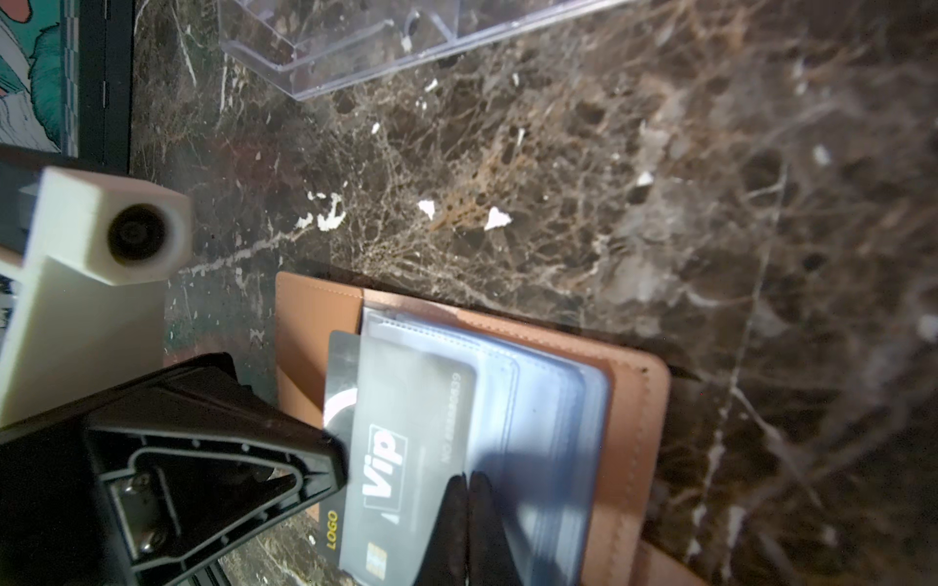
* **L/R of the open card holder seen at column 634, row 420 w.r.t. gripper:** Right.
